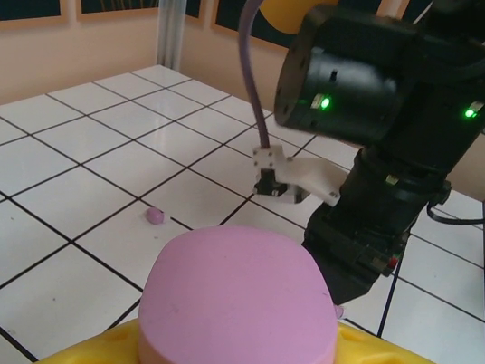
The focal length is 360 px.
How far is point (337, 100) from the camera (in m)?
0.193
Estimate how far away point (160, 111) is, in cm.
62.5
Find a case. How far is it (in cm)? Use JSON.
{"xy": [238, 300], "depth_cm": 6.8}
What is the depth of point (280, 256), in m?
0.082
